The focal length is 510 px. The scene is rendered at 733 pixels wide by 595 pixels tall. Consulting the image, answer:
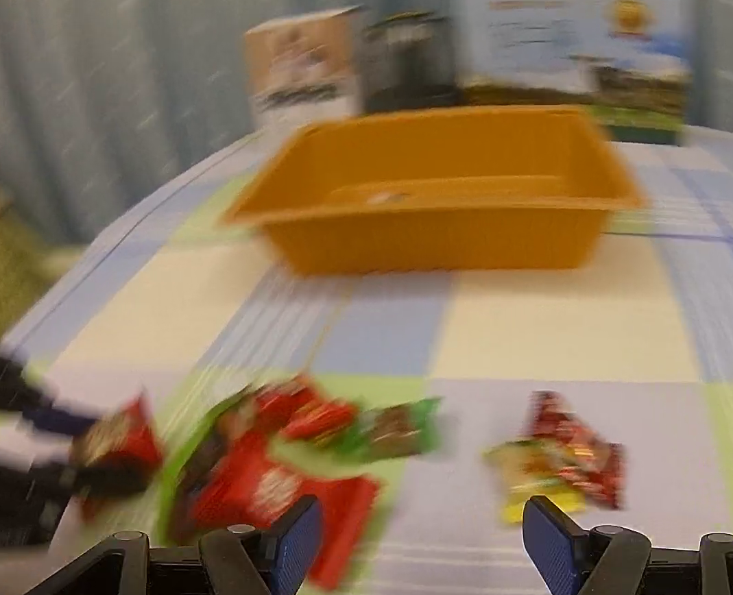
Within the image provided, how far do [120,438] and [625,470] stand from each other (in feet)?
0.766

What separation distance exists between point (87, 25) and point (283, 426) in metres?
1.106

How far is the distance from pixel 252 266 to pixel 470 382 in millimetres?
223

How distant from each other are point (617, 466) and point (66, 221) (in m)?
1.387

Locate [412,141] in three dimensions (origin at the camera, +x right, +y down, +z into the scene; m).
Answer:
(0.040, -0.150, 0.472)

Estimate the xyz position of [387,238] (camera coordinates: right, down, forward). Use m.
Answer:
(0.013, -0.039, 0.335)

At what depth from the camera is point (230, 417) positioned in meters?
0.231

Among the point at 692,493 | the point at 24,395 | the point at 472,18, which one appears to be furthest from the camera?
the point at 472,18

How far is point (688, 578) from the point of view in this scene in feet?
0.214

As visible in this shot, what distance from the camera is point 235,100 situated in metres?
0.912

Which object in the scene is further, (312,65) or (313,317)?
(312,65)

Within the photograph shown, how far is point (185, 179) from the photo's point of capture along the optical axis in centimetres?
67.4

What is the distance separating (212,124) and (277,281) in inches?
28.03

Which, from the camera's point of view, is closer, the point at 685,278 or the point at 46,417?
the point at 46,417

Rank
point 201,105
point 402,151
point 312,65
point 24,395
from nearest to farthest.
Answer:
point 24,395 < point 402,151 < point 312,65 < point 201,105

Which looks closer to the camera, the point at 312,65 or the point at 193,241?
the point at 193,241

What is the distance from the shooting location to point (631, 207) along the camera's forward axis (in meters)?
0.267

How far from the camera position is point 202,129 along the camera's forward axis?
97.1 cm

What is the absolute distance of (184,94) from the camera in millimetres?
931

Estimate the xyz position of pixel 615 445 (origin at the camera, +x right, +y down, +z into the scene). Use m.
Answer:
(0.108, 0.062, 0.197)

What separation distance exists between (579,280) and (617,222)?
0.103 meters

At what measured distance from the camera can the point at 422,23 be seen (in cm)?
56.6

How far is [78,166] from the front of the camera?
107.4 cm
